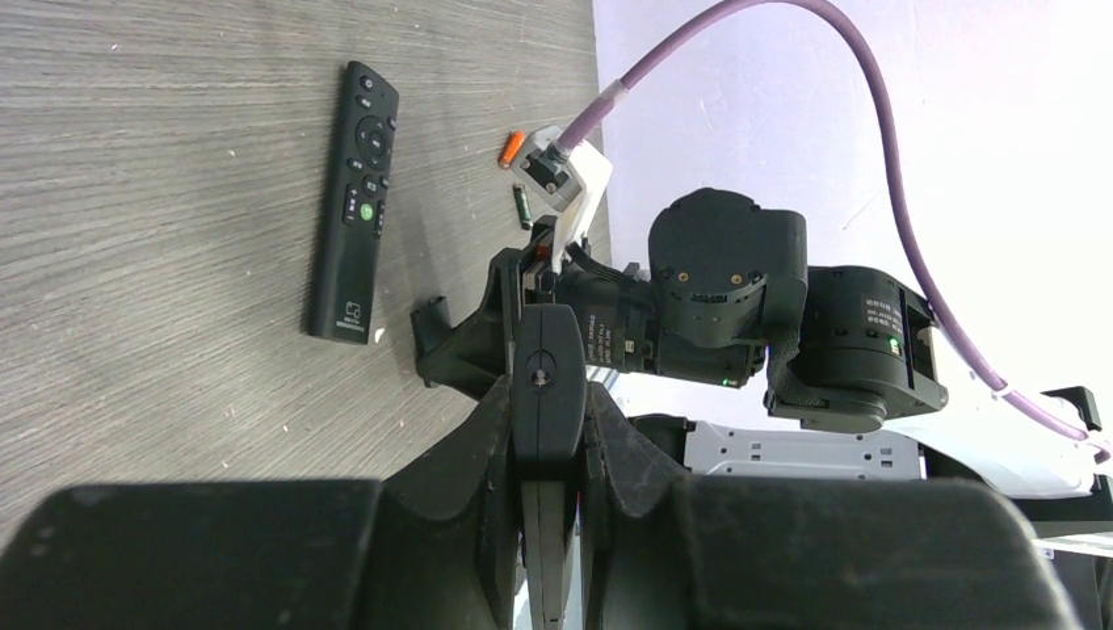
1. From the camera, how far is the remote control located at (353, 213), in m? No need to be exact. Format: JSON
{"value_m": 0.30}
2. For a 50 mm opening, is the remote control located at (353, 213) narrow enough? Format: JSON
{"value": true}
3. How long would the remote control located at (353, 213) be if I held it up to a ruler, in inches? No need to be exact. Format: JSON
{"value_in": 6}
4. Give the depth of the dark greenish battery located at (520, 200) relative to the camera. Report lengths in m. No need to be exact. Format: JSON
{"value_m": 0.52}
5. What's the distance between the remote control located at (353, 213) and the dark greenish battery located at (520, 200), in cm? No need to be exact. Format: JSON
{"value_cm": 24}
